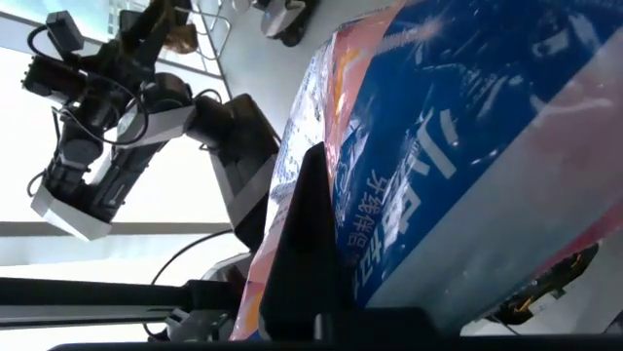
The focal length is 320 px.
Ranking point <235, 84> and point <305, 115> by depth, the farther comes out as point <235, 84>.
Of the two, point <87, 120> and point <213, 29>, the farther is point <213, 29>.
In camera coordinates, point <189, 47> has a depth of 264.9 cm.
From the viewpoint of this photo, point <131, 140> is 48.2 cm away.
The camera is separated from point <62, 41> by 40.7 cm.
